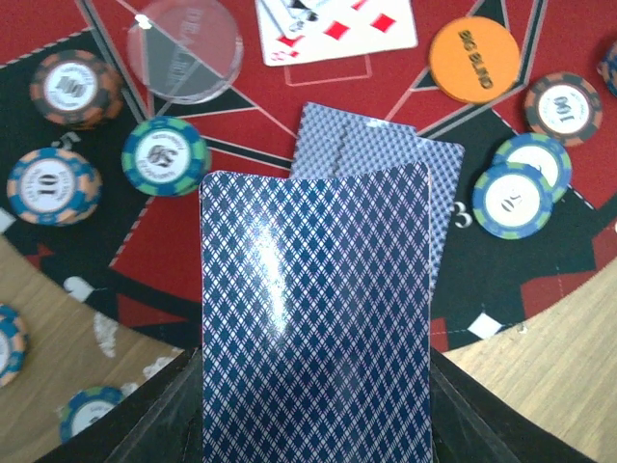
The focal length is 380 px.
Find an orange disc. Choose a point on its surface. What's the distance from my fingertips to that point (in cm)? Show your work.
Where the fingertips would meet: pixel (310, 371), depth ≈ 9.5 cm
Orange disc: pixel (474, 58), depth ≈ 20.4 cm
Forward = object depth - fingertip depth = 20.4 - 9.5 = 10.9 cm
Right of the fingertips ≈ 9.0 cm
Down from the fingertips ≈ -13.0 cm
Straight-line distance = sqrt(forward^2 + right^2 + down^2) = sqrt(10.9^2 + 9.0^2 + (-13.0)^2) = 19.2 cm
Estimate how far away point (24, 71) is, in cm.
21.1
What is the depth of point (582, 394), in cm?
19.3
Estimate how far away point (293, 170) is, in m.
0.194
